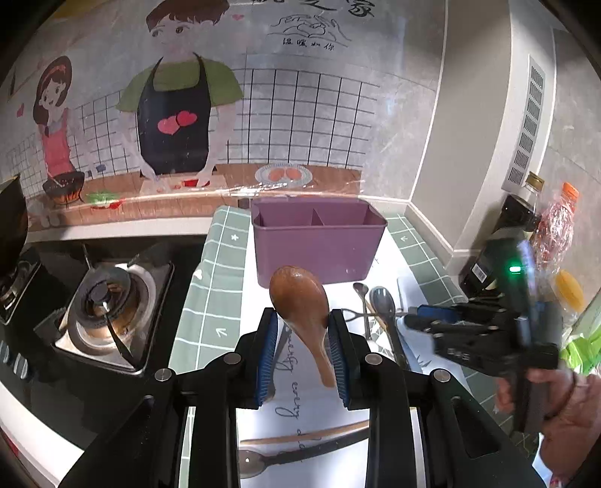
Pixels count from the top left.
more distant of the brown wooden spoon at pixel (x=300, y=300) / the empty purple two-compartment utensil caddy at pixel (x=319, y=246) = the empty purple two-compartment utensil caddy
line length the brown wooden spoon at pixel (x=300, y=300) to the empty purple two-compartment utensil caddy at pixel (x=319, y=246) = 18.5 cm
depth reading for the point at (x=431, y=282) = 36.9 cm
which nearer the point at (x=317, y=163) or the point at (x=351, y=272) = the point at (x=351, y=272)
